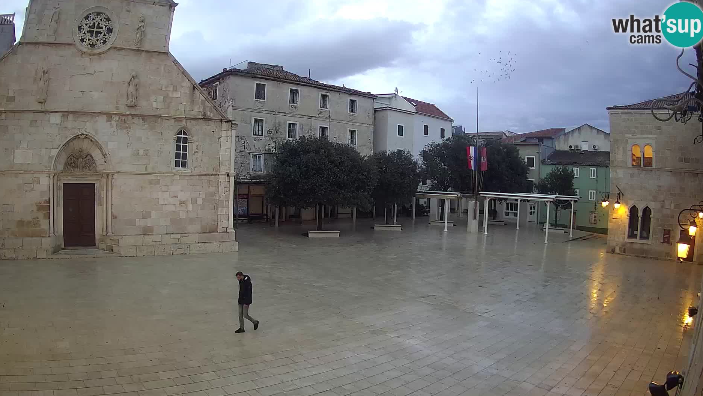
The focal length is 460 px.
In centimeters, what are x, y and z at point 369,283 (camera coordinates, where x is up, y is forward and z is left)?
(-292, 1572, -61)

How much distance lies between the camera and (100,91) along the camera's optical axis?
1944 centimetres

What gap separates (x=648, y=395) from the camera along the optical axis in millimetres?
7893

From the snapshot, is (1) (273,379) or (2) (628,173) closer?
(1) (273,379)

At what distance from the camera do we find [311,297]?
13772 mm

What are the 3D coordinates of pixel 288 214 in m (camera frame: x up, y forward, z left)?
(-1.33, 37.62, 5.16)

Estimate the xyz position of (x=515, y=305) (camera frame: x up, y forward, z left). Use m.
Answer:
(-3.16, 13.60, -4.84)

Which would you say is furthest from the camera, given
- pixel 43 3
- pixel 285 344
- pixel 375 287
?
pixel 43 3

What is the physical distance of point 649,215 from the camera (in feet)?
77.9

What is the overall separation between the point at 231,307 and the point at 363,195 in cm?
1687

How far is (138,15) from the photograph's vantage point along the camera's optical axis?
2016 centimetres

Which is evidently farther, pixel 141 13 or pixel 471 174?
pixel 471 174

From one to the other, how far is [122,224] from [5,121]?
5.91 meters

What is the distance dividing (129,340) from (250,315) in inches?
119

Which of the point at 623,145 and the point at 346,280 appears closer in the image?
the point at 346,280

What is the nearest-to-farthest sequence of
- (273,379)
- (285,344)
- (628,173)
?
(273,379)
(285,344)
(628,173)

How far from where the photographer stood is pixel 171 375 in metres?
8.03

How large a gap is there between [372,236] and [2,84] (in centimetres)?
1992

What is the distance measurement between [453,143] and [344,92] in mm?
10685

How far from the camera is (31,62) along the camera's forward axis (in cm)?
1868

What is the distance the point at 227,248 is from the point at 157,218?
3331mm

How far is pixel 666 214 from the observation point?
23.1 metres

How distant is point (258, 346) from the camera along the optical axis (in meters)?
9.58
